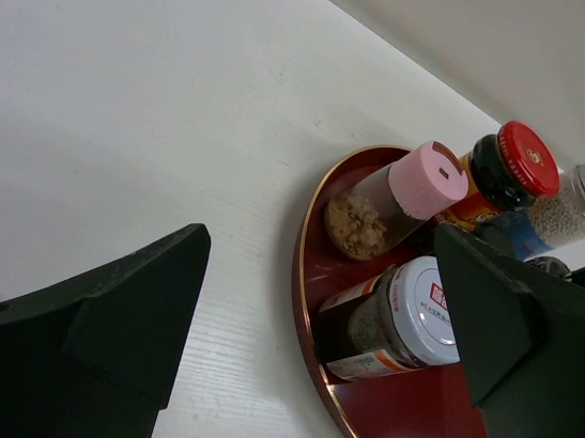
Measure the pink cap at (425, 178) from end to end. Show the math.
Real size ~ 4.4 cm
Edges: (410, 153), (444, 208)
Size in pixels = sqrt((444 - 410)**2 + (208 - 153)**2) = 65 px
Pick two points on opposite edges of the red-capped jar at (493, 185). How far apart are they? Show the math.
Real size ~ 5.5 cm
Edges: (475, 147), (505, 210)
Size in pixels = sqrt((505 - 475)**2 + (210 - 147)**2) = 70 px
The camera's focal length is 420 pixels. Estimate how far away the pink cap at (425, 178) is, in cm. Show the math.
Distance = focal length * real size / size in pixels = 420 * 4.4 / 65 = 28.4 cm
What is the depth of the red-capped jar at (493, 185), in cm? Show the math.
Distance = focal length * real size / size in pixels = 420 * 5.5 / 70 = 33.0 cm
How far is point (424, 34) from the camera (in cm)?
57.6
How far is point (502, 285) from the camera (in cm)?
8.9
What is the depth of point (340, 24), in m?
0.507
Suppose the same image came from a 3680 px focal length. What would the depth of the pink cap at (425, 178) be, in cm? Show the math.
Distance = focal length * real size / size in pixels = 3680 * 4.4 / 65 = 249.1 cm
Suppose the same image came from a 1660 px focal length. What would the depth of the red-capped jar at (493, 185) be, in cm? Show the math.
Distance = focal length * real size / size in pixels = 1660 * 5.5 / 70 = 130.4 cm
